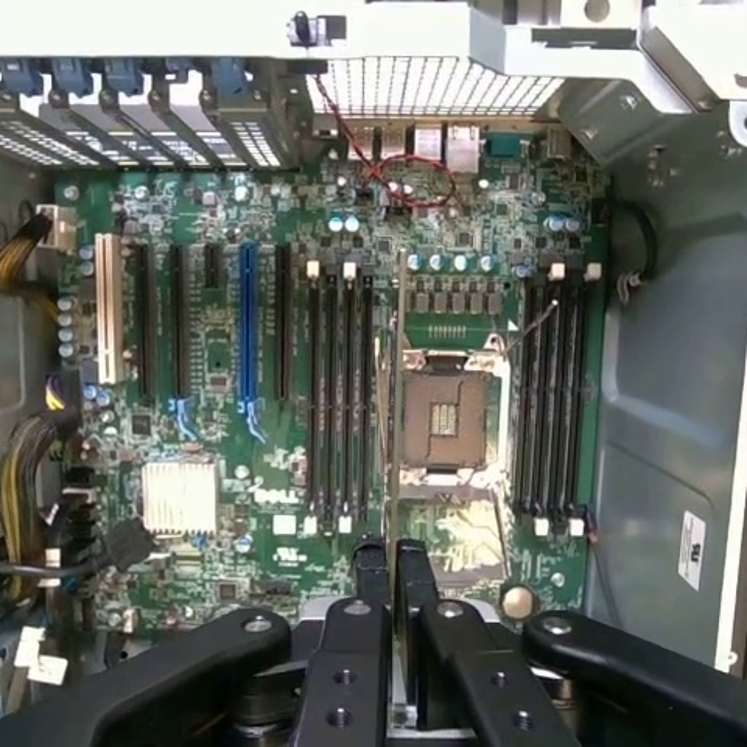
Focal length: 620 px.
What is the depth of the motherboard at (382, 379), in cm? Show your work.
Actual size ≈ 30.5 cm
Opposite edges: (81, 389), (597, 373)
Apparent size = √((597 - 81)² + (389 - 373)²) = 516 px
Depth = focal length · actual size / apparent size = 620 · 30.5 / 516 = 36.6 cm
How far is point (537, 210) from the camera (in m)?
0.35
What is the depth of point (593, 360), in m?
0.36
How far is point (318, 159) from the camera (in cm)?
35.0
